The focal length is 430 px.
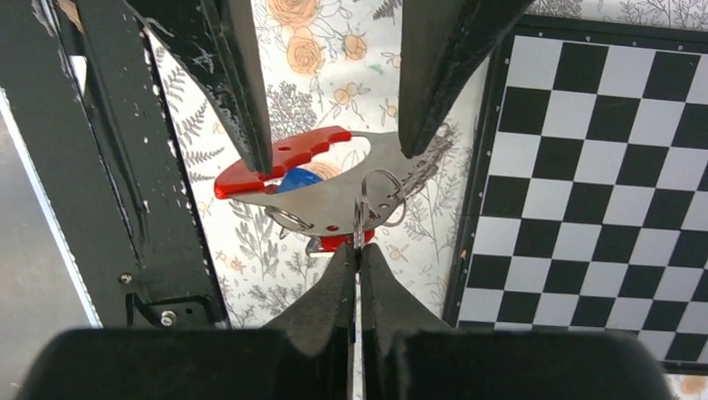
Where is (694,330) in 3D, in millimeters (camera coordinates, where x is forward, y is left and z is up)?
(406, -328, -126)

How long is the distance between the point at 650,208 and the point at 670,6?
0.160 meters

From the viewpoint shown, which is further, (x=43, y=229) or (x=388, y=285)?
(x=43, y=229)

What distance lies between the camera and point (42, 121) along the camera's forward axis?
34.7 centimetres

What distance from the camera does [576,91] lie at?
1.055ft

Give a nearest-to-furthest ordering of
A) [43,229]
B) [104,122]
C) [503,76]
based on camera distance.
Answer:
[503,76]
[104,122]
[43,229]

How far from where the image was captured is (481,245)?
37.2 cm

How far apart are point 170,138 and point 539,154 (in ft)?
0.983

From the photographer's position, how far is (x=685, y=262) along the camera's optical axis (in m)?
0.378

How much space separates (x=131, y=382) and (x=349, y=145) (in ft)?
1.088

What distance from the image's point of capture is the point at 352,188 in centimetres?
15.6

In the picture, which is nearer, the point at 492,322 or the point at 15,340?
the point at 492,322

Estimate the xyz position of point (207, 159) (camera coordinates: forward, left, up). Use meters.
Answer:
(0.362, 0.123, 0.034)

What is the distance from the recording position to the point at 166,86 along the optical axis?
1.116 feet

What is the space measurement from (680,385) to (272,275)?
1.486ft

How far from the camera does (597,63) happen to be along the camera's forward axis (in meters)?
0.314

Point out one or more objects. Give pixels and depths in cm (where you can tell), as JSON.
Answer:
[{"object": "small split ring", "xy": [380, 196]}, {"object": "chessboard", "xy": [633, 151], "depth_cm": 33.9}]

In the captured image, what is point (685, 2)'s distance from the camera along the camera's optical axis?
31.7 cm
